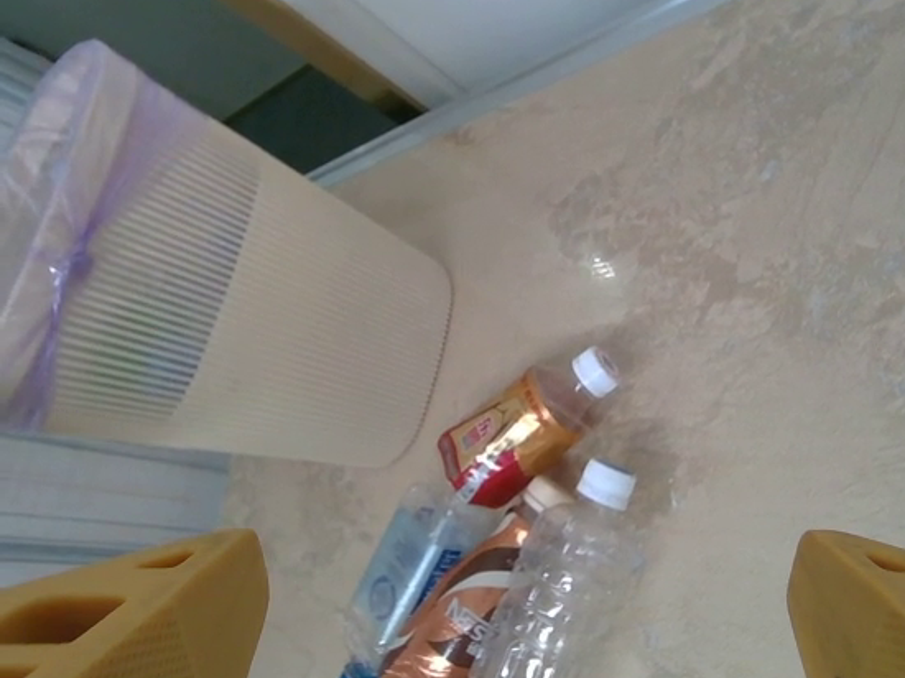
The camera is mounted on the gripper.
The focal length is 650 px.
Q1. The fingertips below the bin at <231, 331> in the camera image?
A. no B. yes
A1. B

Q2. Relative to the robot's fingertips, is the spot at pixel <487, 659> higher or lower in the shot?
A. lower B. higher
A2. A

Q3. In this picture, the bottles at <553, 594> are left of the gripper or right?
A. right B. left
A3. A

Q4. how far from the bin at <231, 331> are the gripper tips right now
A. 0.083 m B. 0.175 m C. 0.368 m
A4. C

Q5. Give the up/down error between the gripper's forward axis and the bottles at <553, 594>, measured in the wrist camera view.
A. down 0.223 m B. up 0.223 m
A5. A

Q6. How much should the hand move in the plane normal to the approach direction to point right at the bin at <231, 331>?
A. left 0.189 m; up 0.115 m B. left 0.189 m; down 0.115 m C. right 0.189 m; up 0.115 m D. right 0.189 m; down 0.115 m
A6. B

